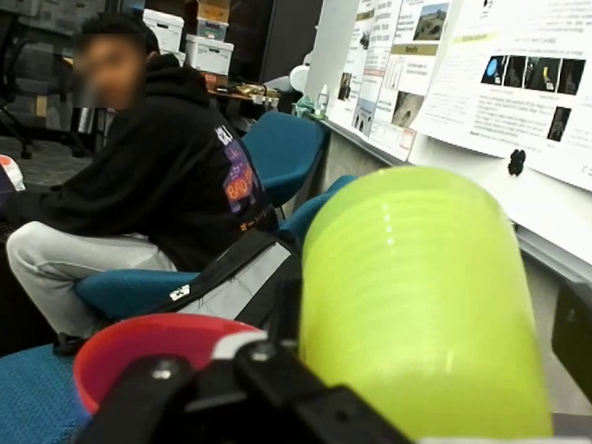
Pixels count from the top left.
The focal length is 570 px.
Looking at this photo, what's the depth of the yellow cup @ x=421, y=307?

0.14m.

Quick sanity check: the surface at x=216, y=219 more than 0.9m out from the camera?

Yes.

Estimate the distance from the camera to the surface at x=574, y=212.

1.02m.

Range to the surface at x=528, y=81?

1.23m.

